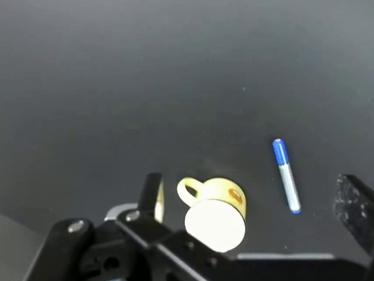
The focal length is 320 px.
is the mug at pixel (221, 192) further away than 70 cm from cam
Reply YES or NO.
NO
What is the distance between the point at (345, 38) and the marker at pixel (288, 177), measured point to point, in centimeters?
21 cm
Estimate the distance between the camera and the point at (345, 38). (in centimeters)
43 cm
Of the marker at pixel (288, 177) and the point at (110, 268), which one is farther from the camera?
the marker at pixel (288, 177)
What distance separates the mug at pixel (221, 192) from the point at (359, 148), in centimeters?
22 cm
What's the range from the camera to the point at (69, 38), in centimeters?
51 cm
Estimate the distance that separates the point at (112, 97) and the point at (213, 200). (in centimeters)
24 cm
Now find how far the point at (69, 38) is from the point at (138, 107). (in centimeters)
15 cm
